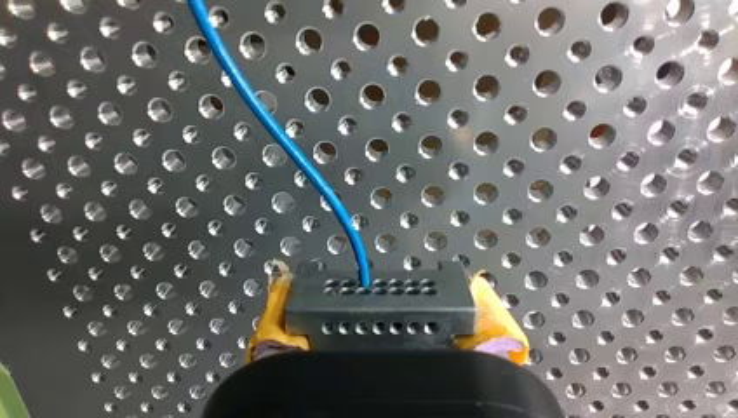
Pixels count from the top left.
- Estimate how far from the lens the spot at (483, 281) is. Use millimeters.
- 138 millimeters
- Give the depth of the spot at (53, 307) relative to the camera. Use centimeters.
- 24.5 centimeters
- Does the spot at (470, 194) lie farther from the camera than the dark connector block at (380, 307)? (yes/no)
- yes
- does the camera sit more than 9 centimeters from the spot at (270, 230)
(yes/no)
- yes
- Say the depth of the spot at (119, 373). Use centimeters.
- 26.1 centimeters
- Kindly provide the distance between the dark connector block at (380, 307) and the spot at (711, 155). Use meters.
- 0.144 meters
